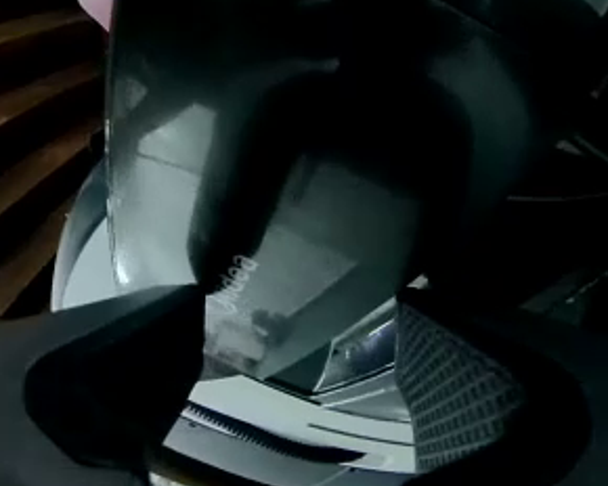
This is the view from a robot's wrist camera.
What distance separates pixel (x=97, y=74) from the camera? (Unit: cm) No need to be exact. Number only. 122
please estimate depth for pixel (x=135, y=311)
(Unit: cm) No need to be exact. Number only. 7
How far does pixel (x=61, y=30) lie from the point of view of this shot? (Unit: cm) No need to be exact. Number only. 97
